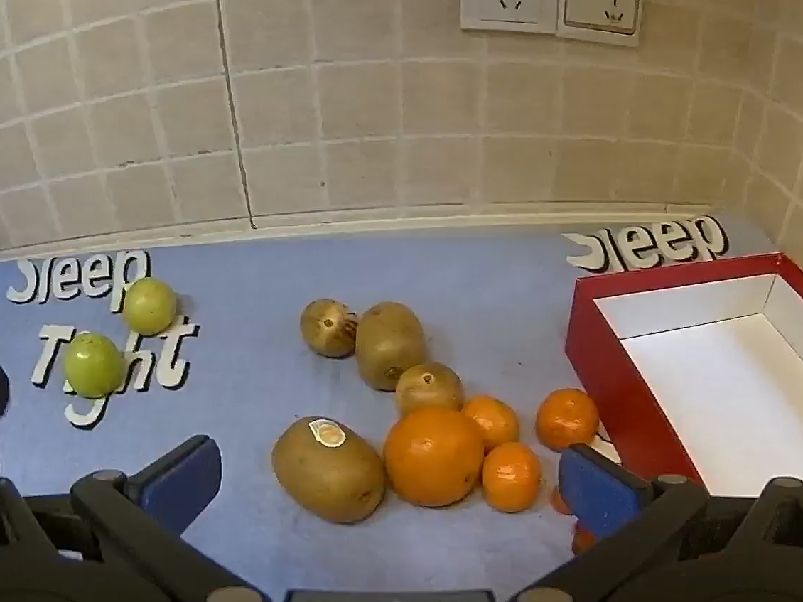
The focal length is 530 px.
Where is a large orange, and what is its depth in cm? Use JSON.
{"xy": [435, 451], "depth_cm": 27.3}
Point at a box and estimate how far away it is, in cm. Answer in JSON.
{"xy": [723, 374], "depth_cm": 35.7}
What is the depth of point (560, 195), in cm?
50.8
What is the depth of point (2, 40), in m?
0.35
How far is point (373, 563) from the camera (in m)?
0.26
